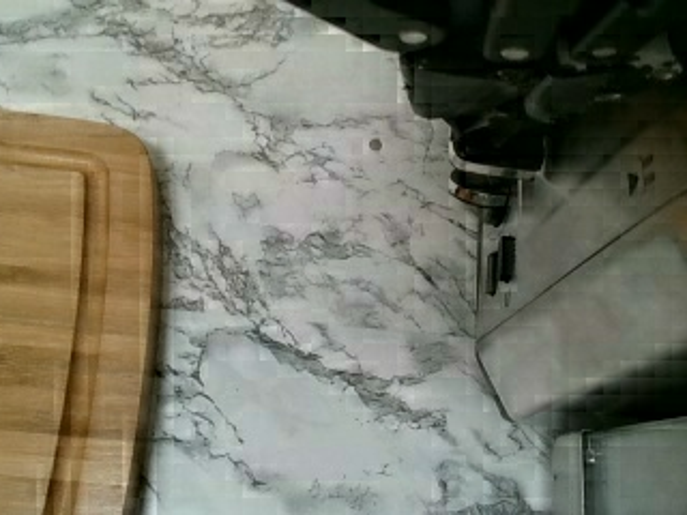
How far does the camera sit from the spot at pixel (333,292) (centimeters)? 27.7 centimeters
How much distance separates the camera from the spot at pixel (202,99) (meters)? 0.303 meters
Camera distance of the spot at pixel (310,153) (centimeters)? 29.8 centimeters
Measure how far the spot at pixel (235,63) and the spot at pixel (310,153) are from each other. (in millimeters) 58 millimeters
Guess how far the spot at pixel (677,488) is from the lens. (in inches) 6.3 inches
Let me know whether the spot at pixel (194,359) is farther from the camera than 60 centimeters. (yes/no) no
